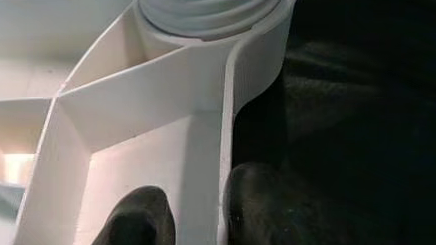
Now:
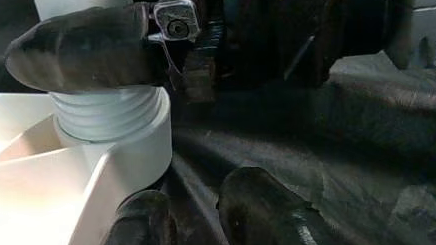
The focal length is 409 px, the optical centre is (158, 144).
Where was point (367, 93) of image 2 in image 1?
out of view
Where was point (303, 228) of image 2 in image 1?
on the gripper
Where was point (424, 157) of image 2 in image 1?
out of view
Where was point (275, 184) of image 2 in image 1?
on the gripper
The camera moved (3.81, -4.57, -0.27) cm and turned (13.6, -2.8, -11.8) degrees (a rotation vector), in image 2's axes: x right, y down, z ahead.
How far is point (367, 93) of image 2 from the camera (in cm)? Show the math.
In image 1: out of view, so can't triangulate
Depth by eye ≈ 20.6 cm
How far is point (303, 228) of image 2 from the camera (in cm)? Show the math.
In image 1: it moves with the camera, so can't triangulate
Depth by eye ≈ 6.9 cm
